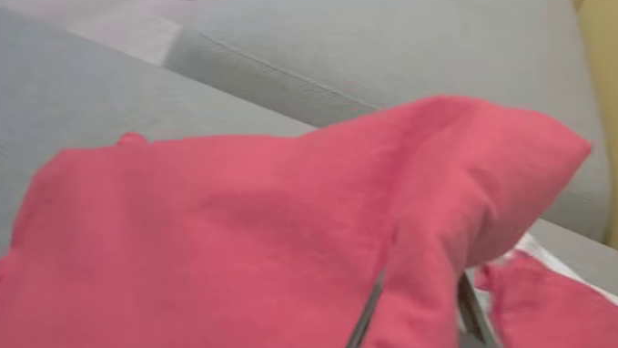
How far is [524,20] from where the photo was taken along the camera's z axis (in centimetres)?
78.1

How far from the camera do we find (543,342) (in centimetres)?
18.2

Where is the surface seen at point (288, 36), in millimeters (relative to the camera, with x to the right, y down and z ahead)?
(-19, -149, 539)

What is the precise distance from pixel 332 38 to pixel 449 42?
163 mm

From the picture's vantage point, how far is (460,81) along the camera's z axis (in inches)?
20.76

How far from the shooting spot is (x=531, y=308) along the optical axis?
0.644 feet

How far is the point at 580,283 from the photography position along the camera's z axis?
0.704 ft

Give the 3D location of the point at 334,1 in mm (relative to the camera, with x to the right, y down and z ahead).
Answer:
(36, -219, 617)

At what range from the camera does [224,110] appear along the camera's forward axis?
370mm

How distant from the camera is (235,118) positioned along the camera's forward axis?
0.36 metres

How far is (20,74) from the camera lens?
341 millimetres

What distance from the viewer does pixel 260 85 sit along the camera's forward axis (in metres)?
0.52

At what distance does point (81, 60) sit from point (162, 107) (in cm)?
7.8

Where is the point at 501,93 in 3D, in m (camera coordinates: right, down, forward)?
(0.230, -0.101, 0.525)

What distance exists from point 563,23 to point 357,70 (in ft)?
2.03

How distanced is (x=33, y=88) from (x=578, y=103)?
1.991 feet

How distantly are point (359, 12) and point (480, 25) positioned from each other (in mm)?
206
